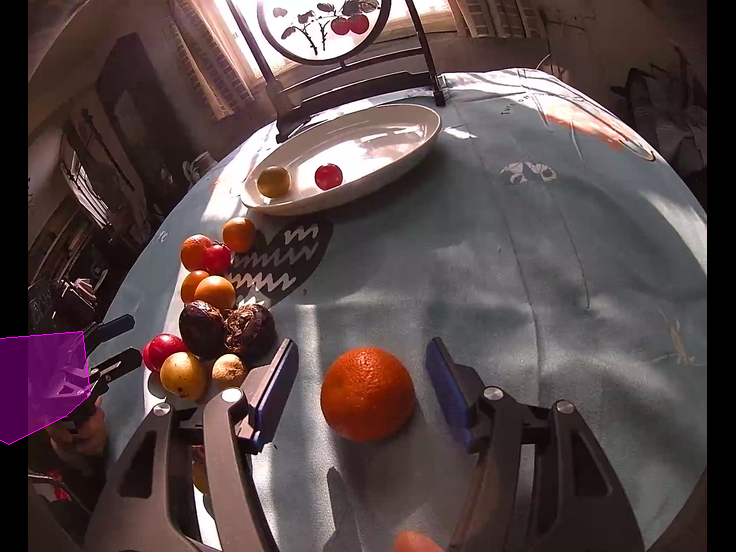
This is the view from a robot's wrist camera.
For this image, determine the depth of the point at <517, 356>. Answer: 106 mm
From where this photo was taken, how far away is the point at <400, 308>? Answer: 153 mm
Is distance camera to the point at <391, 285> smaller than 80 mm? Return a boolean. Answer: false
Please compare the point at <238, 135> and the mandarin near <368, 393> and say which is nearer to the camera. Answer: the mandarin near <368, 393>
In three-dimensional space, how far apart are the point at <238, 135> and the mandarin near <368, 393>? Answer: 1586 mm
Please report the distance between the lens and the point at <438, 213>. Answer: 192 mm
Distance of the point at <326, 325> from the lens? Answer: 168 mm
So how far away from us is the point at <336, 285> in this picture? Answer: 185 mm
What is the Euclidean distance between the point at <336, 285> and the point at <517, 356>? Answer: 127 mm
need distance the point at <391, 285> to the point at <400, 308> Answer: 19 mm
